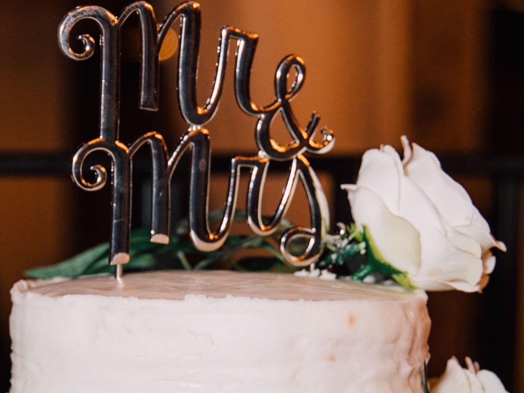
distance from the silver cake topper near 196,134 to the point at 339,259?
3.2 inches
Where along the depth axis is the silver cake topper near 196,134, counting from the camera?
35.8 inches
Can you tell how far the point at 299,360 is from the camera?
32.3 inches
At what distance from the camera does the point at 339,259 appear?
36.9 inches
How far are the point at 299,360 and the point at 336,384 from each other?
0.8 inches
